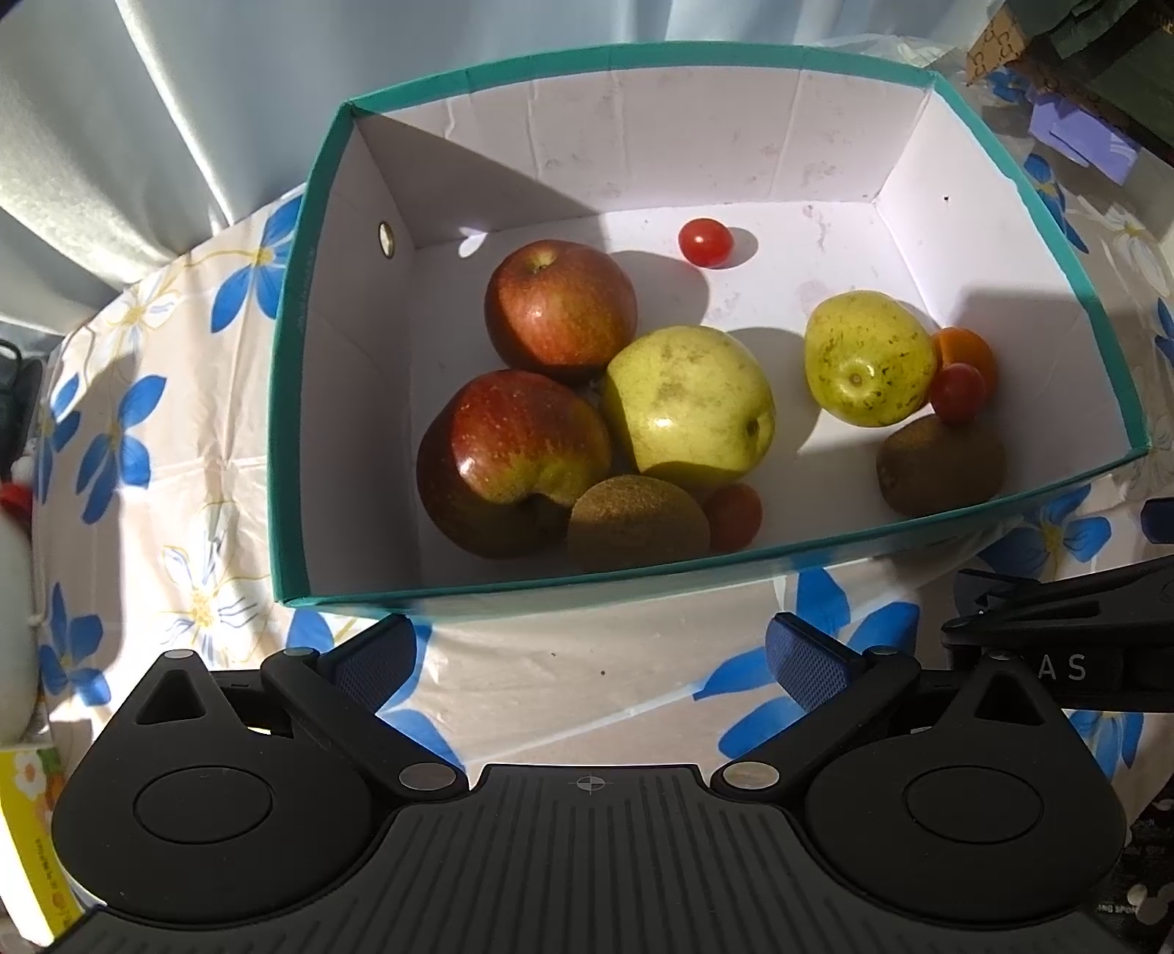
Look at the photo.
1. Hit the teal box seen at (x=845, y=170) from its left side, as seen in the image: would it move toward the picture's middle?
no
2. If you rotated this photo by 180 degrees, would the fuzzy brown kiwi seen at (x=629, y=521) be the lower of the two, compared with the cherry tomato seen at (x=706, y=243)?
no
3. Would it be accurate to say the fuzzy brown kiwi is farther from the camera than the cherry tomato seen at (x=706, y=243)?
no
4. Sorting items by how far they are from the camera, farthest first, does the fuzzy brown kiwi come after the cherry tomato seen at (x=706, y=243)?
yes
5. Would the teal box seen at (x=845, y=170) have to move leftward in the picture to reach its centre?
yes
